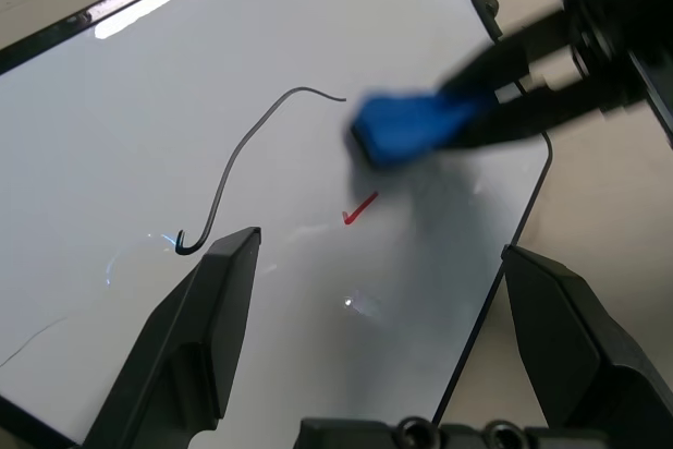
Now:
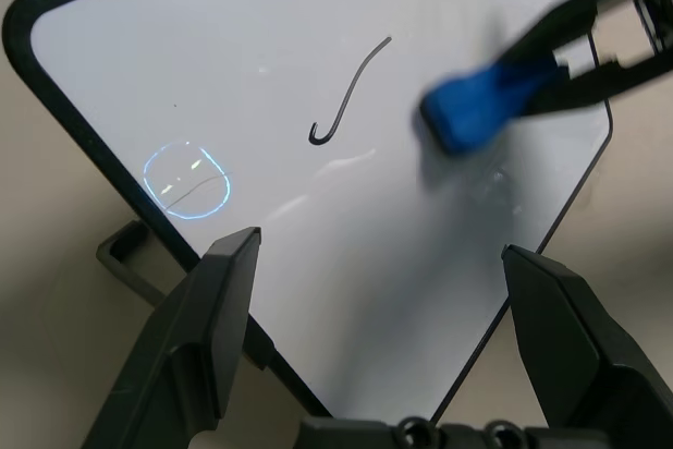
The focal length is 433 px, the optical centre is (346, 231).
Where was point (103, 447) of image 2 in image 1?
on the gripper
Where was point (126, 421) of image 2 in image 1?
on the gripper
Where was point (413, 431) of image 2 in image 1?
on the gripper
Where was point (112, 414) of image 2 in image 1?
on the gripper
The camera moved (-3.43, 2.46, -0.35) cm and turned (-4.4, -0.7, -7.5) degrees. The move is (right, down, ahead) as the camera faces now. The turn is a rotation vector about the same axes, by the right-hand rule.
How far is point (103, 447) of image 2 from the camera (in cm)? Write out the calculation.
Match in image 1: it moves with the camera, so can't triangulate
Depth by eye ~ 5.9 cm
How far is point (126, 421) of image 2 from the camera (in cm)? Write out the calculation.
Match in image 1: it moves with the camera, so can't triangulate
Depth by eye ~ 6.2 cm
